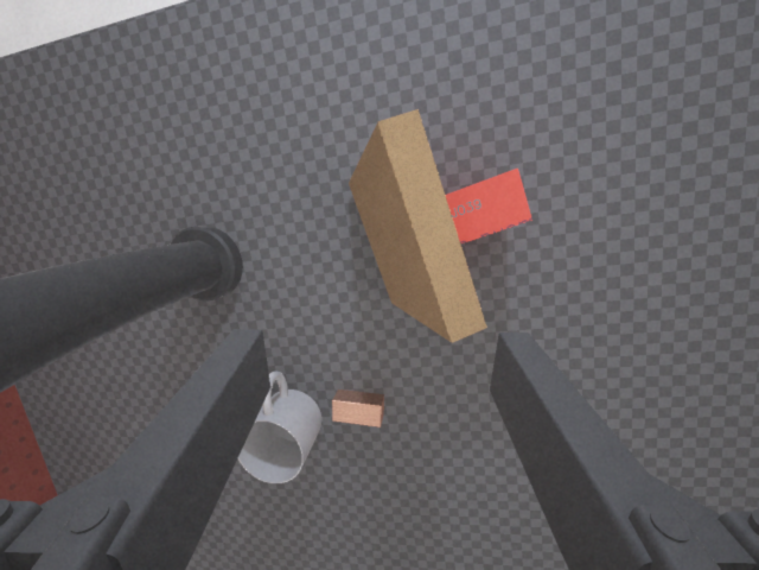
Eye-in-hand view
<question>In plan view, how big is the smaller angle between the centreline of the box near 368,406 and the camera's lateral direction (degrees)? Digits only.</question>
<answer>2</answer>
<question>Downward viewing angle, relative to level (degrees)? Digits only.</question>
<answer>74</answer>
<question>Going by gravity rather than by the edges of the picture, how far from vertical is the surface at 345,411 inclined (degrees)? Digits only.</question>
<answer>90</answer>
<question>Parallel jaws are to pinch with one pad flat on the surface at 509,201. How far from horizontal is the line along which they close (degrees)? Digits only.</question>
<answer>90</answer>
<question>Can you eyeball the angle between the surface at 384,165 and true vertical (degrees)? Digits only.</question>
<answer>22</answer>
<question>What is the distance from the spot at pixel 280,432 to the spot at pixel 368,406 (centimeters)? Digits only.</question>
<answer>15</answer>
